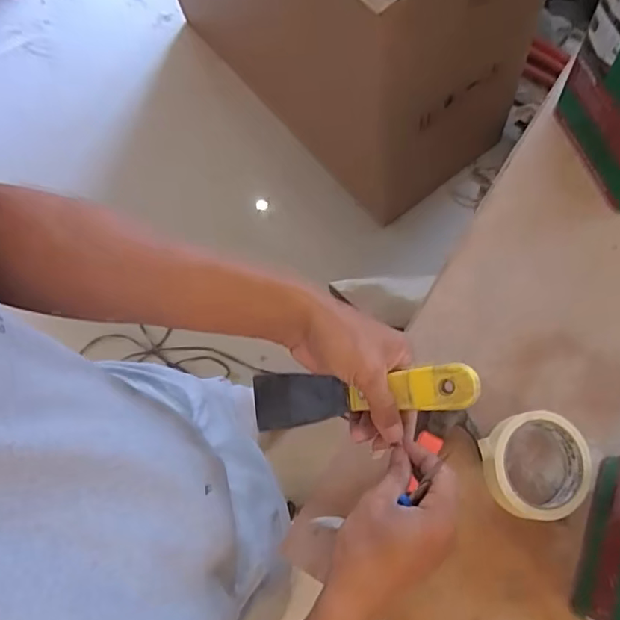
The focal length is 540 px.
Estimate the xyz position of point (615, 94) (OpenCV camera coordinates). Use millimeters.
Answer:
(289, -196, 502)

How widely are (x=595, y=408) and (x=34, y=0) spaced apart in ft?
6.656

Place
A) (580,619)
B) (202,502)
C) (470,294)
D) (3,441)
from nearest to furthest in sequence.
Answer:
(3,441), (202,502), (580,619), (470,294)

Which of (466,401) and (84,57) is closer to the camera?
(466,401)

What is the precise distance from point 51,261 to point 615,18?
497 millimetres

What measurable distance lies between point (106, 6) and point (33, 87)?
0.333m

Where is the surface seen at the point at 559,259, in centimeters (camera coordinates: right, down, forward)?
(26.2, -4.8, 54.3)

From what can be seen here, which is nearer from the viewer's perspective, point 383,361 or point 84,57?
point 383,361

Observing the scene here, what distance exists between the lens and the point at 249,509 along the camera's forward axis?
515mm

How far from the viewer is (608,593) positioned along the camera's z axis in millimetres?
372

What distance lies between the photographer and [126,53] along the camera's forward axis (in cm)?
178.8

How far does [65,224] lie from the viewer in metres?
0.383

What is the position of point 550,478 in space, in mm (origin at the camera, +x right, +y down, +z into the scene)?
(231, 162, 471)

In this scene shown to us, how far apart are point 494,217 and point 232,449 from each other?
36.7 cm

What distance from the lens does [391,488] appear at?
36.7 cm

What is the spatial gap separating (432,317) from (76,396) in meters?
0.342

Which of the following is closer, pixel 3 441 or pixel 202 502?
pixel 3 441

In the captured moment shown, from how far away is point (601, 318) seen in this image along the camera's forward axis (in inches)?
20.44

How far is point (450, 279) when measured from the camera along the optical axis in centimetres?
54.6

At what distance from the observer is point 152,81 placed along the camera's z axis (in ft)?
5.840

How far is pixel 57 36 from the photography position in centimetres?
182.9

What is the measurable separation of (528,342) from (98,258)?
38.8cm

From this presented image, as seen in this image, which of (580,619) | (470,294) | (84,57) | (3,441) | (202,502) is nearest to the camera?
(3,441)
